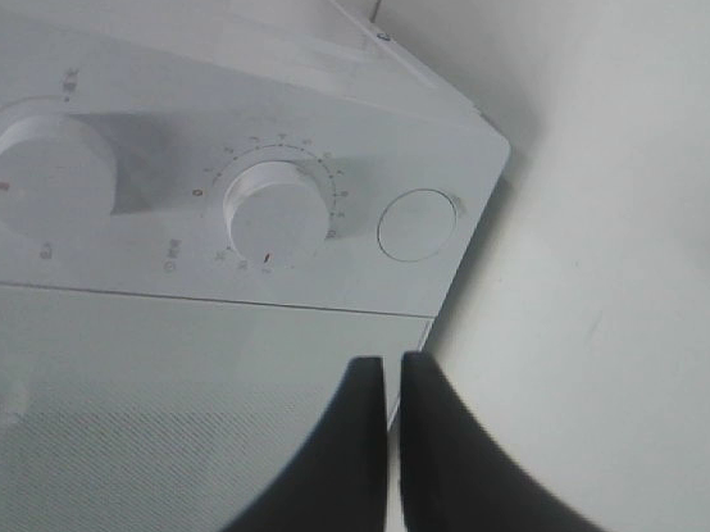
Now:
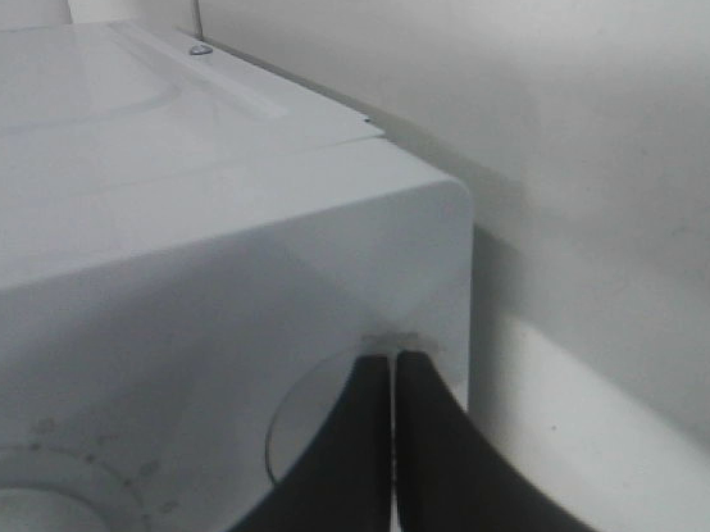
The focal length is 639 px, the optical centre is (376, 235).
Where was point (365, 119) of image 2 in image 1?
[474, 106]
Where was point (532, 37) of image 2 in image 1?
[563, 95]
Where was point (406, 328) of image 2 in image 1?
[458, 195]
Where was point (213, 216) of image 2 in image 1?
[409, 108]
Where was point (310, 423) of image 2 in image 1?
[403, 214]
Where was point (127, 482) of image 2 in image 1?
[335, 194]
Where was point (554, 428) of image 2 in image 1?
[500, 280]
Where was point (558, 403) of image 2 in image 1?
[507, 267]
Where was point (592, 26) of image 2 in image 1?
[586, 98]
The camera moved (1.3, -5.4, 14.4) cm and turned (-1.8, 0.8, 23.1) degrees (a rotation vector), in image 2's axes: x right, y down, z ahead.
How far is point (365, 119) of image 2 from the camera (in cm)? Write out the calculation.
Same point in image 1: (474, 106)
Lens distortion: small
Without the rotation = (474, 106) rotated by (1.8, -0.8, -23.1) degrees = (403, 59)
Parallax in y = 59 - 119 = -60 px
Pixels from centre = 59 - 235 = -176 px
Depth = (focal length * move down - pixels from centre * move ahead) / parallax = (639 * (-5.4) - (-176) * 14.4) / (-60) = (-3450.6 - (-2534.4)) / (-60) = -916.2 / (-60) = 15.3 cm
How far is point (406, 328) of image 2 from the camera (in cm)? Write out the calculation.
Same point in image 1: (458, 195)
Lens distortion: small
Without the rotation = (458, 195) rotated by (1.8, -0.8, -23.1) degrees = (423, 148)
Parallax in y = 148 - 328 = -180 px
Pixels from centre = 148 - 235 = -87 px
Depth = (focal length * move down - pixels from centre * move ahead) / parallax = (639 * (-5.4) - (-87) * 14.4) / (-180) = (-3450.6 - (-1252.8)) / (-180) = -2197.8 / (-180) = 12.2 cm
